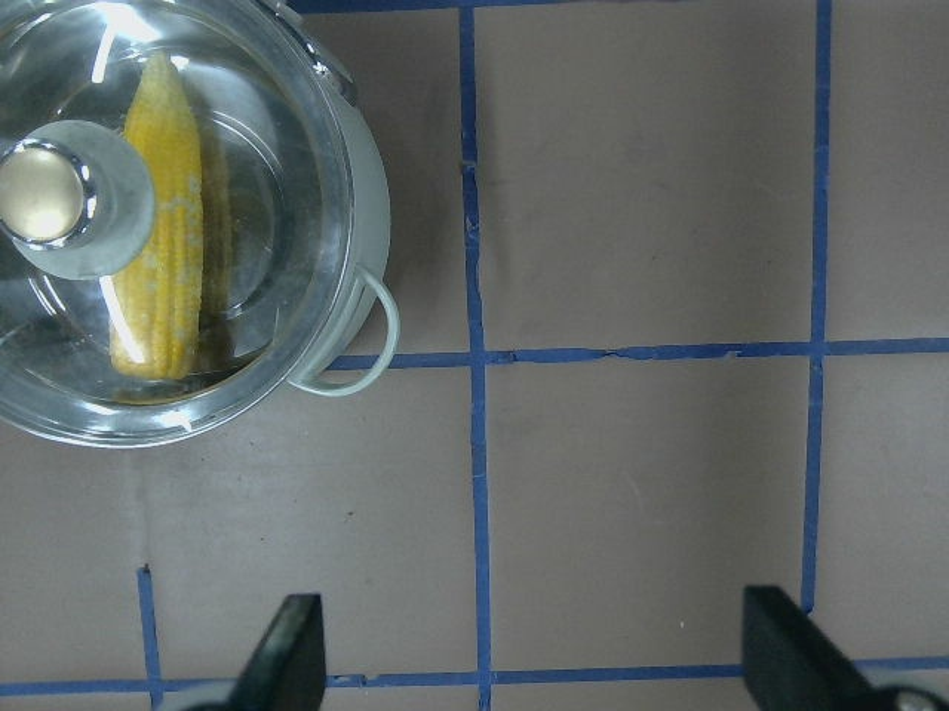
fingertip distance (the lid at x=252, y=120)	14.3 in
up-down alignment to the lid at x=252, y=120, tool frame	up by 6.8 in
